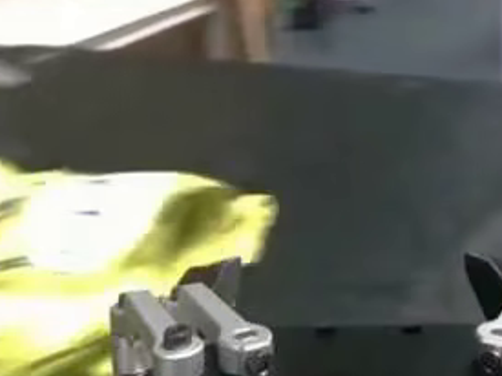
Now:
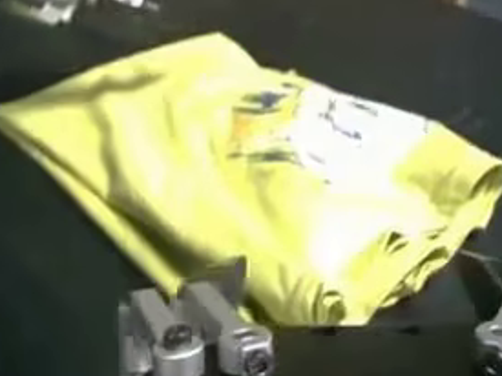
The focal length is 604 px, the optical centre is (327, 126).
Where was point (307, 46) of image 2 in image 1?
[88, 141]
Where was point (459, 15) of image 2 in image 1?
[242, 70]
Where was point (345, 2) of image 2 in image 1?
[126, 87]
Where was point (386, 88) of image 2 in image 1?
[169, 160]
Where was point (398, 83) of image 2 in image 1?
[182, 151]
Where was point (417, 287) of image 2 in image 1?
hidden
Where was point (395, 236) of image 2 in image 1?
hidden
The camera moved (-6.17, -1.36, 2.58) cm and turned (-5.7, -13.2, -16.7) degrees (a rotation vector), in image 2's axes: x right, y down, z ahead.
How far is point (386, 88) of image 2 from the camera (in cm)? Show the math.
In image 1: (169, 160)
Lens distortion: small
Without the rotation = (169, 160) rotated by (5.7, 13.2, 16.7) degrees = (315, 75)
Parallax in x = 315 - 386 = -71 px
Pixels from centre = 315 - 327 = -12 px
Depth = (focal length × move right - pixels from centre × move ahead) / parallax = (604 × (-6.17) - (-12) × 2.58) / (-71) = (-3726.68 - (-30.96)) / (-71) = -3695.72 / (-71) = 52.1 cm
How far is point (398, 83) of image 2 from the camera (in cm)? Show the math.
In image 1: (182, 151)
Lens distortion: small
Without the rotation = (182, 151) rotated by (5.7, 13.2, 16.7) degrees = (329, 70)
Parallax in x = 329 - 398 = -69 px
Pixels from centre = 329 - 327 = 2 px
Depth = (focal length × move right - pixels from centre × move ahead) / parallax = (604 × (-6.17) - 2 × 2.58) / (-69) = (-3726.68 - 5.16) / (-69) = -3731.84 / (-69) = 54.1 cm
